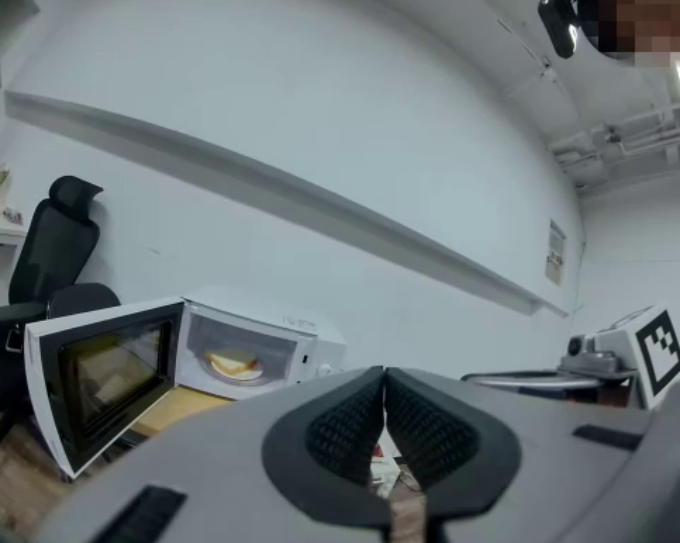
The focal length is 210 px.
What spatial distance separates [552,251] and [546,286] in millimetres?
375

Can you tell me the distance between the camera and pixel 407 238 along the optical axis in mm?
1174

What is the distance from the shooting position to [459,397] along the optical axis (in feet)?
0.224

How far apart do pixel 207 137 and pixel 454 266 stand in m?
1.507

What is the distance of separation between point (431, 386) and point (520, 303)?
2044 millimetres

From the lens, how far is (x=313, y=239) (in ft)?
3.456

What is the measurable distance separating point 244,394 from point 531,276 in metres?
1.919

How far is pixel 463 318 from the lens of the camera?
1.274 m

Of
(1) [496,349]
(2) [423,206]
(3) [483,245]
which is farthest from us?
(1) [496,349]

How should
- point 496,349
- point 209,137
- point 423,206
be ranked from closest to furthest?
1. point 209,137
2. point 423,206
3. point 496,349

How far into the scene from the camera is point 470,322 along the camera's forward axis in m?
1.290

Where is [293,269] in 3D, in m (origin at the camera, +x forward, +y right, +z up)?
(1.031, -0.223, 0.009)

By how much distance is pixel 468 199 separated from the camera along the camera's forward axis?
42.87 inches

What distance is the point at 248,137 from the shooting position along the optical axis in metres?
0.817

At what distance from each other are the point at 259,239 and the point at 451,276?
3.732 feet

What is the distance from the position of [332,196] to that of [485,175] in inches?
41.52

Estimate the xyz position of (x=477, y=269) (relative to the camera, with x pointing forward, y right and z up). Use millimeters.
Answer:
(1218, 908, 8)

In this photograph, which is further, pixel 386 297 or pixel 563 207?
pixel 563 207

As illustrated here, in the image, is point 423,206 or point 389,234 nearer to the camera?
point 423,206

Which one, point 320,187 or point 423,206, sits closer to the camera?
point 320,187

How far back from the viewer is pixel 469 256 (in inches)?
42.65

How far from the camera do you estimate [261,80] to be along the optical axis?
81.3cm

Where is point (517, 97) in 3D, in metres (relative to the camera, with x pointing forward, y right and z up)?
(1.166, 1.551, 1.638)
